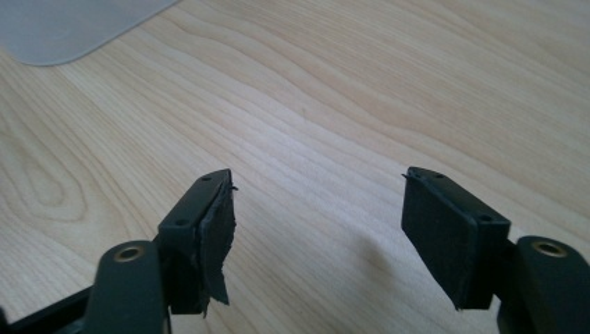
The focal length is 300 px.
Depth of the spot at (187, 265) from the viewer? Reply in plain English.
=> Approximately 6.6 cm.
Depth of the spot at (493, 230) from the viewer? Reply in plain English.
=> Approximately 6.4 cm.
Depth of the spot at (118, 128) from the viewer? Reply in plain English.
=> Approximately 15.1 cm.
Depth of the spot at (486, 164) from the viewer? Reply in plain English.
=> Approximately 13.9 cm.
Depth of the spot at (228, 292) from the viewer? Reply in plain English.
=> Approximately 11.2 cm.
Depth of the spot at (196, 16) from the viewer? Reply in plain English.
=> Approximately 19.8 cm.
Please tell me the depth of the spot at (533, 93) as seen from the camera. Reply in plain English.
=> Somewhere near 16.0 cm.
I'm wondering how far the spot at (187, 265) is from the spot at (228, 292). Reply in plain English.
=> My estimate is 5.3 cm.
